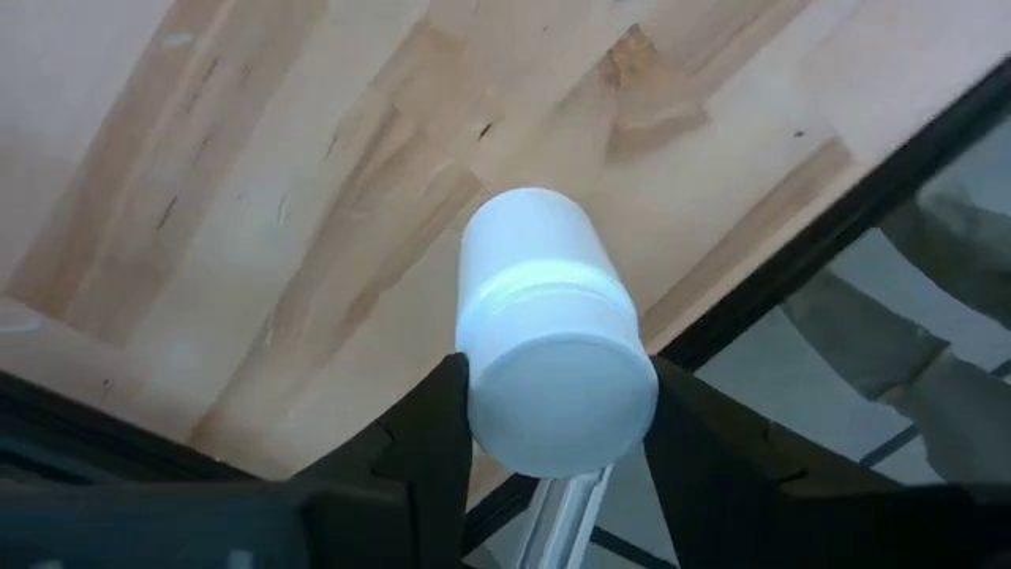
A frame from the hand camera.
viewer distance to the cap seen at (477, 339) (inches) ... 3.8
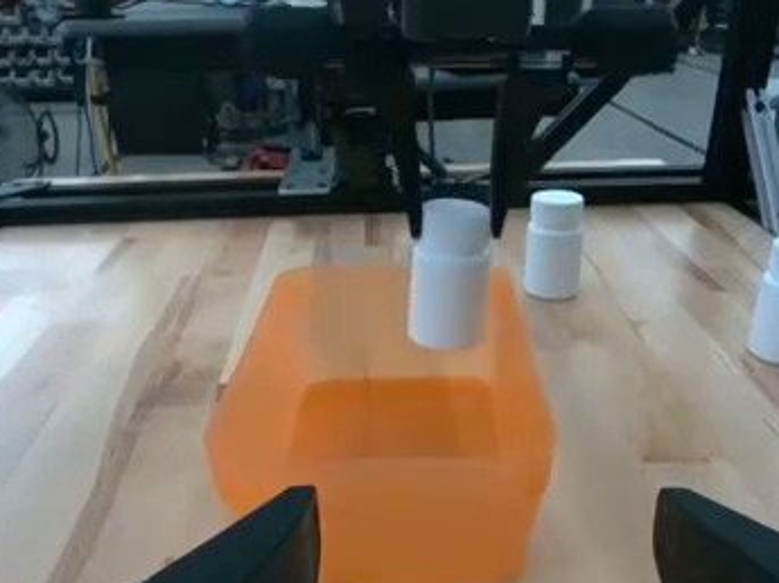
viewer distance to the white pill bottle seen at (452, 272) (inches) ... 14.3
